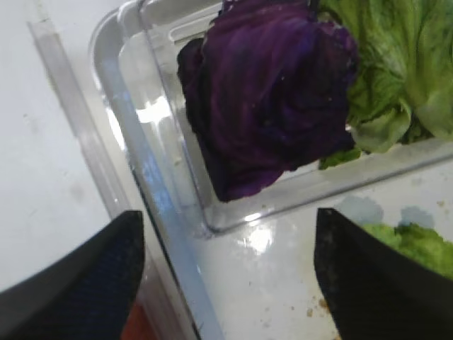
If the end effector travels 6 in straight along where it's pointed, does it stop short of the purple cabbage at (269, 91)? No
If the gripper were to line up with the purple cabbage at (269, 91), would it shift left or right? Right
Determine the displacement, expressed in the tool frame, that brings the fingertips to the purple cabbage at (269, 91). Right 0.9 in, up 1.3 in and forward 3.3 in
